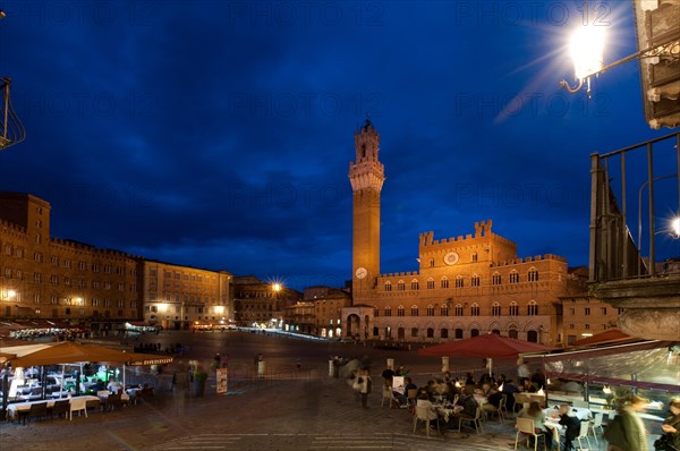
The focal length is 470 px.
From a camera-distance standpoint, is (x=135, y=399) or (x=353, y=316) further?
(x=353, y=316)

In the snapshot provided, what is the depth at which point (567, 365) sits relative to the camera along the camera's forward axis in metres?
13.5

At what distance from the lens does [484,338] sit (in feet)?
54.0

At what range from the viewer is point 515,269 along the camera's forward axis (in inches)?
2352

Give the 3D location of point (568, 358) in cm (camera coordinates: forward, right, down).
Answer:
(1105, 534, 312)

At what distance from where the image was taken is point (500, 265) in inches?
2431

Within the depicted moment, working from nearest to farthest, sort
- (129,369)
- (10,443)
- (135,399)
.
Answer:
(10,443) < (135,399) < (129,369)

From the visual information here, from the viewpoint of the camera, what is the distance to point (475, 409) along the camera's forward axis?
515 inches

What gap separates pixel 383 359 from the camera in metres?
40.7

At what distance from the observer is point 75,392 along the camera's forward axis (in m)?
17.8

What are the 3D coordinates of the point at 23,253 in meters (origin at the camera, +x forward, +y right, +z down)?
(64.69, -43.40, 3.80)

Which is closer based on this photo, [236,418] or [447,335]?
[236,418]

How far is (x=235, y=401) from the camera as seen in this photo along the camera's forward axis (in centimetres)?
1827

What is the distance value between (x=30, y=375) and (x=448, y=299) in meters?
53.3

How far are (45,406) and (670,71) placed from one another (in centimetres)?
1754

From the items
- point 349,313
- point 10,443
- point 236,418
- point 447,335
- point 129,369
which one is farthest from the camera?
point 349,313

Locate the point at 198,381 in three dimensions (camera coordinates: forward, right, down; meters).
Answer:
(19.56, -5.85, 6.46)

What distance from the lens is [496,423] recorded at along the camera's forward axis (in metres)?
14.2

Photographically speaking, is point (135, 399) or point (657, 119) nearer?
point (657, 119)

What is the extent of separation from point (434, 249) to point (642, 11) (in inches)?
2570

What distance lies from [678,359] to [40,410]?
18.0 m

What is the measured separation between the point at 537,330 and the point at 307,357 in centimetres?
2941

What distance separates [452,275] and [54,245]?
60.8 m
